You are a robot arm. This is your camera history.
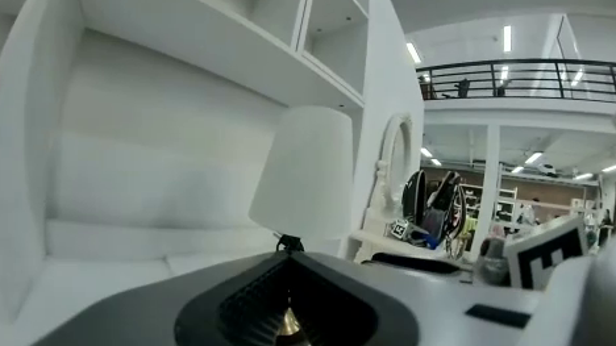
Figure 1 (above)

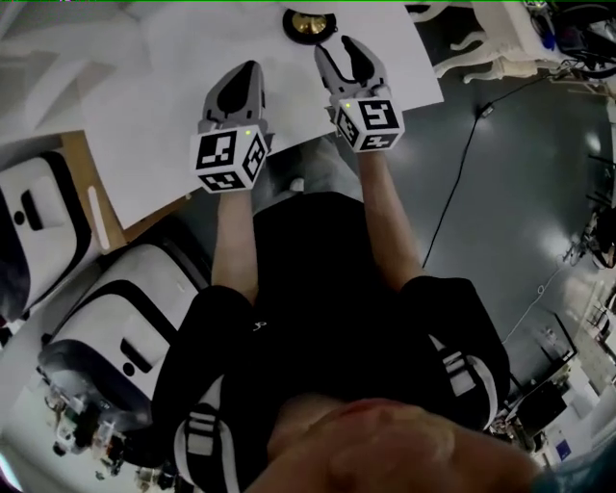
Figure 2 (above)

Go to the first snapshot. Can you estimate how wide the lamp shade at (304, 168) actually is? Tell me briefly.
0.132 m wide.
